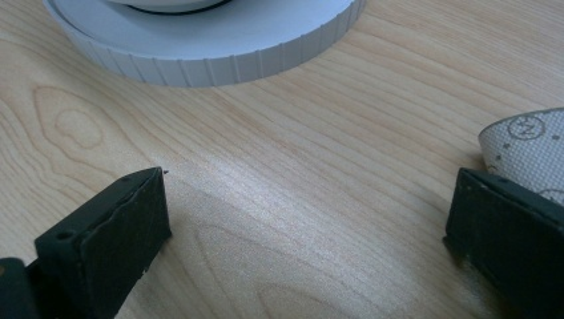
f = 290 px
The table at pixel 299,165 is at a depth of 10.7 cm.
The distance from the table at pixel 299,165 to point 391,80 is 5.8 cm.
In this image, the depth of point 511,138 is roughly 8.9 cm.
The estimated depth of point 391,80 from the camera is 12.5 cm.
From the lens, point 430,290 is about 8.7 cm away.
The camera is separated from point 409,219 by 9.7 cm.
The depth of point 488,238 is 7.1 cm.
